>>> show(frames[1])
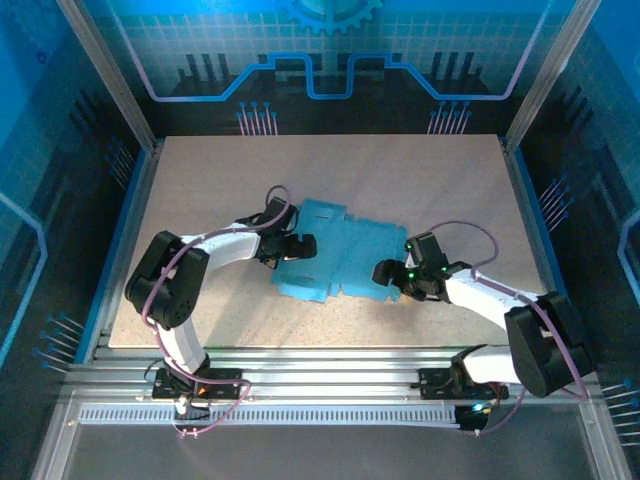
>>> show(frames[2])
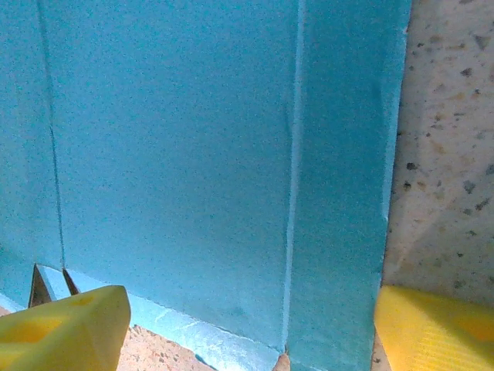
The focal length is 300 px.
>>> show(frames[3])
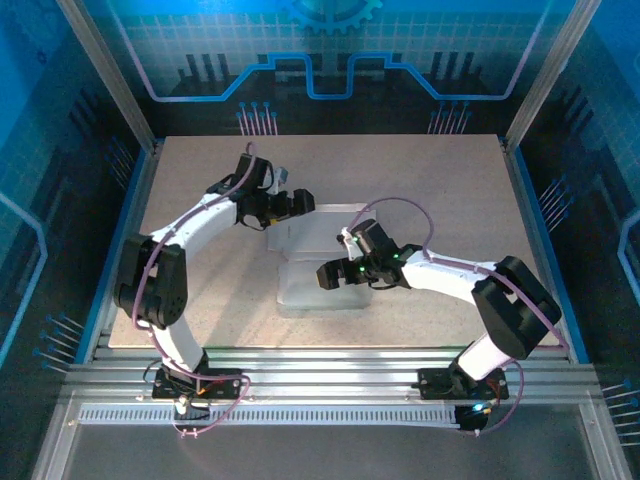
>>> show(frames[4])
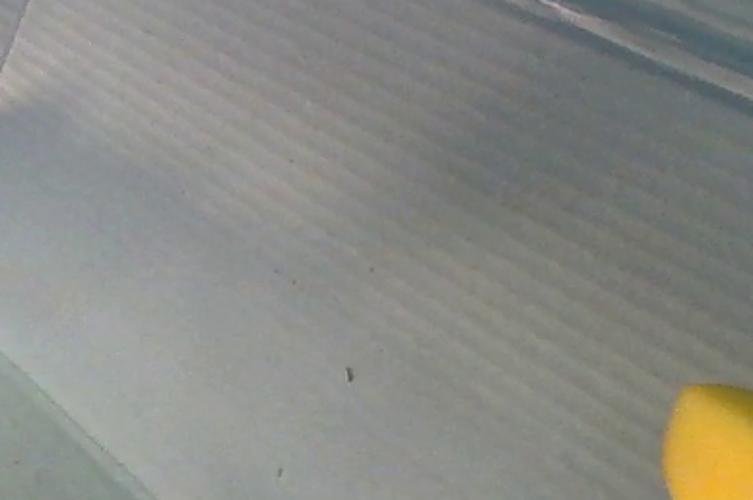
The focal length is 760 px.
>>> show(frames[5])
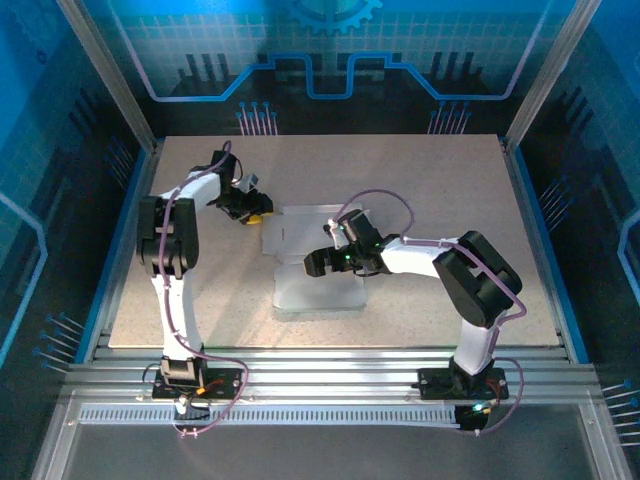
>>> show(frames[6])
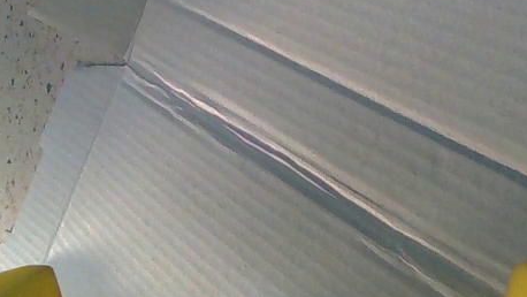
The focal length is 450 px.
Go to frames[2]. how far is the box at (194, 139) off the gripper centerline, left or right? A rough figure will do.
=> 22mm left.
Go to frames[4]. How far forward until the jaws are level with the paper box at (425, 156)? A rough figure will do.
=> 56mm.
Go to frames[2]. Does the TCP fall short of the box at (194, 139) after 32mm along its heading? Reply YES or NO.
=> YES.
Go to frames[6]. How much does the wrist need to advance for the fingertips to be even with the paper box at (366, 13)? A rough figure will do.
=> 49mm.
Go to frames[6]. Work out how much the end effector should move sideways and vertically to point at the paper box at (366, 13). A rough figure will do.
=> 22mm right, 45mm up.
